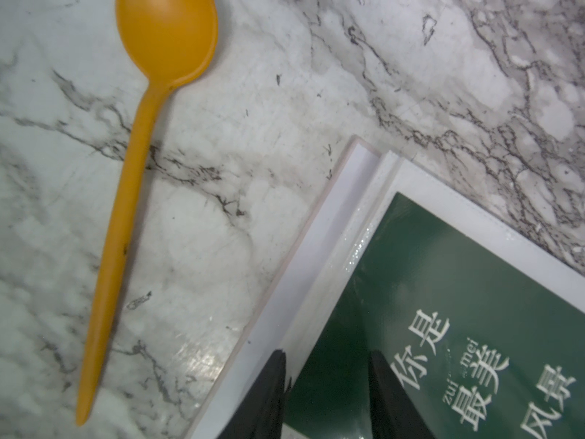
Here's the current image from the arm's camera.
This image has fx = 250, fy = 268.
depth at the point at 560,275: 9.8 centimeters
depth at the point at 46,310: 10.8 centimeters
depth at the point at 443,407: 9.3 centimeters
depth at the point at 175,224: 11.1 centimeters
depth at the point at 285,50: 11.8 centimeters
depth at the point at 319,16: 11.9 centimeters
